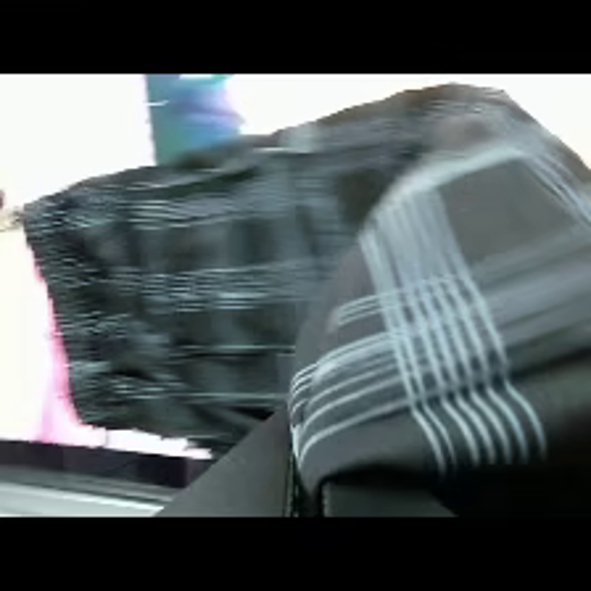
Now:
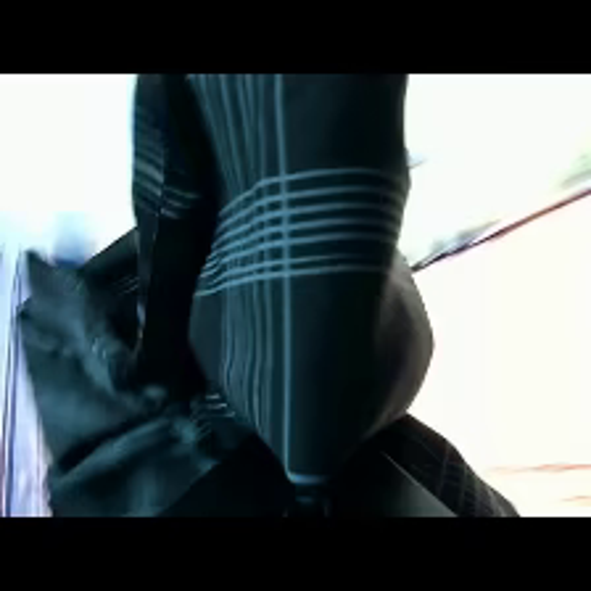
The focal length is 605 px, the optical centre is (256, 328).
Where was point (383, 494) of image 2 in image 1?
on the gripper
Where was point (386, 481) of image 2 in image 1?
on the gripper
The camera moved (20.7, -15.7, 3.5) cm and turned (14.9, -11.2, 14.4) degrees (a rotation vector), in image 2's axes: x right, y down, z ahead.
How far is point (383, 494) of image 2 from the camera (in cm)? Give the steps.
Match in image 1: it moves with the camera, so can't triangulate
Depth ≈ 11.0 cm
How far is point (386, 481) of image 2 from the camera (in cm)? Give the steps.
Match in image 1: it moves with the camera, so can't triangulate
Depth ≈ 11.5 cm
